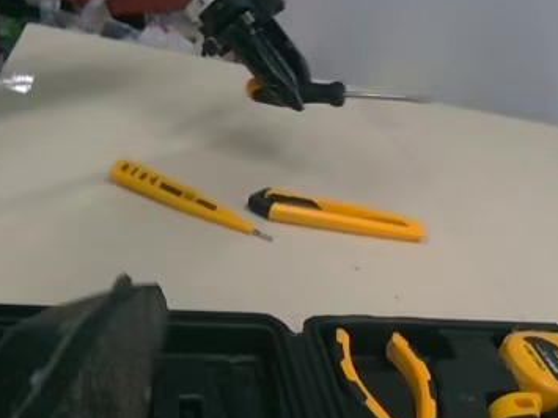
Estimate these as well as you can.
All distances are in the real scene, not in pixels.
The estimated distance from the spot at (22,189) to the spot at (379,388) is 27 centimetres.
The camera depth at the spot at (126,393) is 8 centimetres.
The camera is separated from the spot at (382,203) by 52 centimetres.
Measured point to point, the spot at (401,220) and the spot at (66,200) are 24 centimetres apart.
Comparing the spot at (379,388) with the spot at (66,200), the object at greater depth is the spot at (66,200).
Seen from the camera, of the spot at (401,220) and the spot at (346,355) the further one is the spot at (401,220).
